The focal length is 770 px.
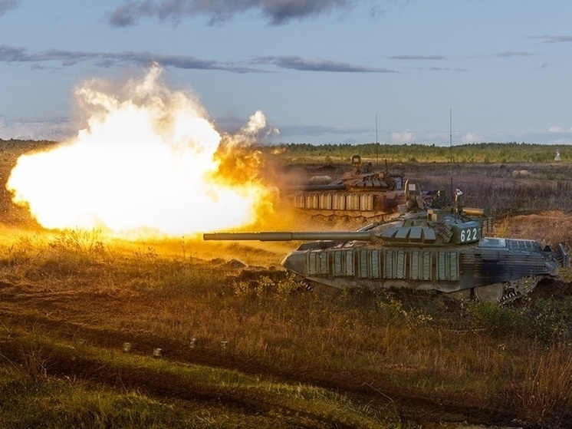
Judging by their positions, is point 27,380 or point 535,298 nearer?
point 27,380

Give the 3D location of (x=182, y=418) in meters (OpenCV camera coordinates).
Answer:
(-1.40, 2.77, 10.51)

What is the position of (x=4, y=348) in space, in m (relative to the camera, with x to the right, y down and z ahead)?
(-4.85, 2.31, 13.36)

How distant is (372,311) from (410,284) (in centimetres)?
163

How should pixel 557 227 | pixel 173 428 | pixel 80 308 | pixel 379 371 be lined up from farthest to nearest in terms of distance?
pixel 557 227, pixel 80 308, pixel 379 371, pixel 173 428

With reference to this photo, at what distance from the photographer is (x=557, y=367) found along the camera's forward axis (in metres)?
12.0

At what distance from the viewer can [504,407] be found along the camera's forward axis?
11367 millimetres

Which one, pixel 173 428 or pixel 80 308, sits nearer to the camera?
pixel 173 428

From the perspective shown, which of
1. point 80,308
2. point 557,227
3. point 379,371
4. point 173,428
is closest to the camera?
point 173,428

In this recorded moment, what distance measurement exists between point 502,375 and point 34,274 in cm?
1233

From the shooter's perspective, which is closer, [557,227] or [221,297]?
[221,297]

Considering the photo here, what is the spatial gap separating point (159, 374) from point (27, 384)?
6.55ft

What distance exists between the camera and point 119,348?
13727 mm

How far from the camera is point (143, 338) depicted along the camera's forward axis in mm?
14352

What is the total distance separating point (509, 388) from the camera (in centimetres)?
1187

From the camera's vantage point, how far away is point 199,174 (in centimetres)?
2664

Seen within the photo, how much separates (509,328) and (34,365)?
28.9 ft

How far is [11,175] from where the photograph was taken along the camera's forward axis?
2620 cm

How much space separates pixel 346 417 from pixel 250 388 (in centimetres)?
173

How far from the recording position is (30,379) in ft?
38.8

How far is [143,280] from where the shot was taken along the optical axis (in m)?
19.8

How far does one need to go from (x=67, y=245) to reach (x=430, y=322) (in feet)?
42.2

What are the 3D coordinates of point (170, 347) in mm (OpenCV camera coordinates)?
(-2063, 2371, 13852)
